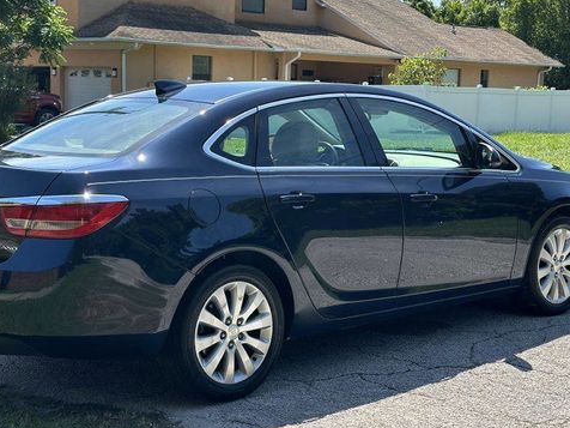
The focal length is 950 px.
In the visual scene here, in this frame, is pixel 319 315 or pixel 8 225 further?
pixel 319 315

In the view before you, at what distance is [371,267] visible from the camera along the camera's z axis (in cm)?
567

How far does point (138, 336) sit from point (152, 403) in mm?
505

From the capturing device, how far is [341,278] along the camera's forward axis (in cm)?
553

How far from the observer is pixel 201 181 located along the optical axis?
194 inches

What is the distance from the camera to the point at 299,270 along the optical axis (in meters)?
5.28

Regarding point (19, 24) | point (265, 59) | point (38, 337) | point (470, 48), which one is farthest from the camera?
point (470, 48)

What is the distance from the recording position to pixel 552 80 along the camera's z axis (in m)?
48.0

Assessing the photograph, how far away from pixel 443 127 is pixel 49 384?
301 cm

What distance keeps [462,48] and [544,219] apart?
113 ft

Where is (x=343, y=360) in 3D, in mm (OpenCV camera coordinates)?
(355, 895, 5881)

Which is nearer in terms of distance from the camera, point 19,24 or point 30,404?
point 30,404

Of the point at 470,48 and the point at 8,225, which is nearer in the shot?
the point at 8,225

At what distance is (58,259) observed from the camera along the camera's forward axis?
14.7 ft

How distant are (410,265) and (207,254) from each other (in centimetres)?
158

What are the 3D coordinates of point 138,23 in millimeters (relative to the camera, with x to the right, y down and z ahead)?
(-4492, -5831, 29006)

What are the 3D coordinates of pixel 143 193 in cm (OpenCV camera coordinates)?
(-70, -10, 469)

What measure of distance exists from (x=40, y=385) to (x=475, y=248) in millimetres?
2881

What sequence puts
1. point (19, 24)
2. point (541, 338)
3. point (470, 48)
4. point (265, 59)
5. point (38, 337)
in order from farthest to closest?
point (470, 48), point (265, 59), point (19, 24), point (541, 338), point (38, 337)

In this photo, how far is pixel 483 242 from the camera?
249 inches

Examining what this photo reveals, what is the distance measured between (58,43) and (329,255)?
20906mm

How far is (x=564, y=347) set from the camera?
20.4ft

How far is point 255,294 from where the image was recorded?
5092 mm
